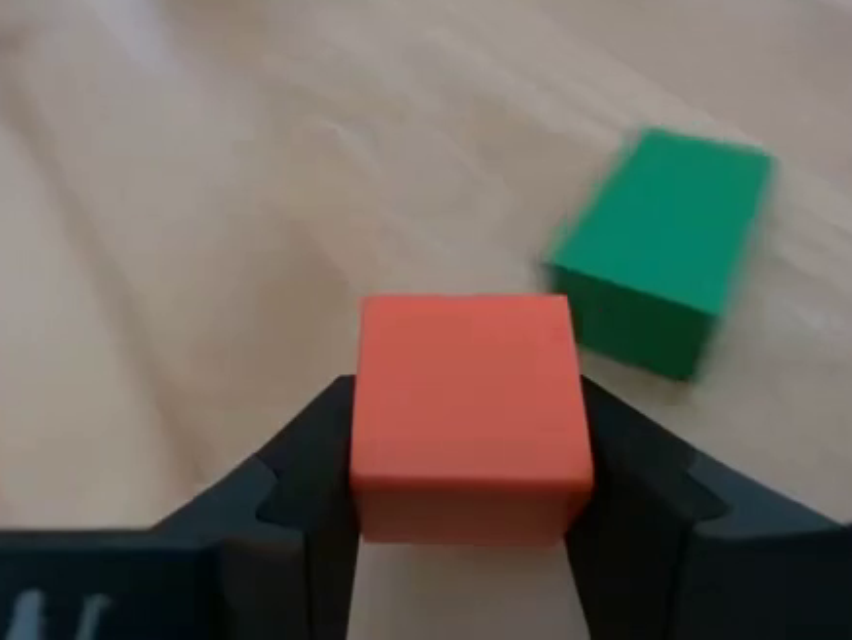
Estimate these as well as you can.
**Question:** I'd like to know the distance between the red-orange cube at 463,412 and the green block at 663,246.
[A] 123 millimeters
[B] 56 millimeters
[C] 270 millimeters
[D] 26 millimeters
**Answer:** B

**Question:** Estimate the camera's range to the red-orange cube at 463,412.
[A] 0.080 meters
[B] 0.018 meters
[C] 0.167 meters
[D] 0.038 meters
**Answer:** A

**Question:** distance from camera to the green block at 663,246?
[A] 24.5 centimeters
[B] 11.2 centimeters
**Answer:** B

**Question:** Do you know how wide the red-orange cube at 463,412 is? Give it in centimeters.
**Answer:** 2.9 centimeters

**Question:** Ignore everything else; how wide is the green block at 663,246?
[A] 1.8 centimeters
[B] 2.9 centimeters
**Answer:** B

